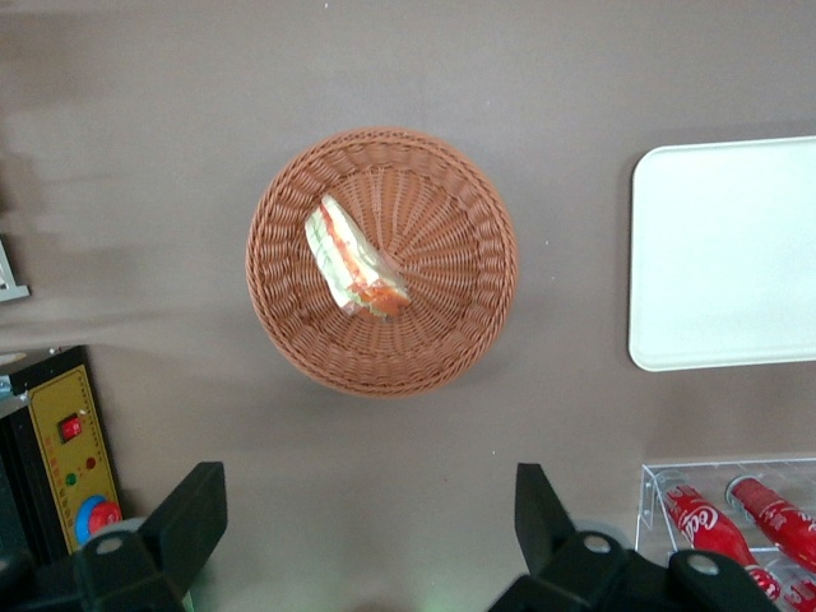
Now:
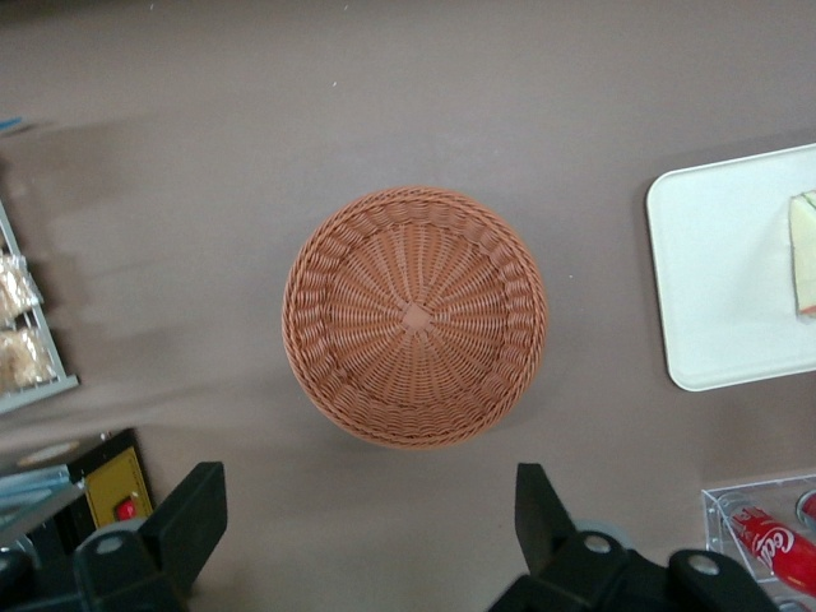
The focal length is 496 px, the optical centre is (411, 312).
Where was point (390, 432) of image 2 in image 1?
[346, 378]
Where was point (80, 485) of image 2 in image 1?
[23, 397]
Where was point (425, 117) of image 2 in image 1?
[418, 56]
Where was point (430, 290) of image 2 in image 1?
[403, 239]
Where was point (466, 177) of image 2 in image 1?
[453, 126]
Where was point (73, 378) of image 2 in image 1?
[23, 288]
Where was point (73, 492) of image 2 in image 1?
[14, 404]
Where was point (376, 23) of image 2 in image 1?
out of view
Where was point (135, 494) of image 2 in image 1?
[83, 411]
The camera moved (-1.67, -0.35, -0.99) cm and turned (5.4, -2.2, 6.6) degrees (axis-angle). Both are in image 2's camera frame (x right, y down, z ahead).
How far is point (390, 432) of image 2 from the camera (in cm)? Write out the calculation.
Match in image 1: (346, 378)
Lens distortion: small
Without the rotation = (346, 378) rotated by (-5.4, 2.2, -6.6) degrees = (375, 432)
Parallax in x = 375 - 390 = -15 px
Pixels from centre = 375 - 411 = -36 px
Depth = (focal length * move right - pixels from centre * move ahead) / parallax = (496 * (-1.67) - (-36) * (-0.99)) / (-15) = (-828.32 - 35.64) / (-15) = -863.96 / (-15) = 57.6 cm
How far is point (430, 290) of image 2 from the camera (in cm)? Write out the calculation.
Match in image 1: (403, 239)
Lens distortion: small
Without the rotation = (403, 239) rotated by (-5.4, 2.2, -6.6) degrees = (416, 286)
Parallax in x = 416 - 430 = -14 px
Pixels from centre = 416 - 411 = 5 px
Depth = (focal length * move right - pixels from centre * move ahead) / parallax = (496 * (-1.67) - 5 * (-0.99)) / (-14) = (-828.32 - (-4.95)) / (-14) = -823.37 / (-14) = 58.8 cm
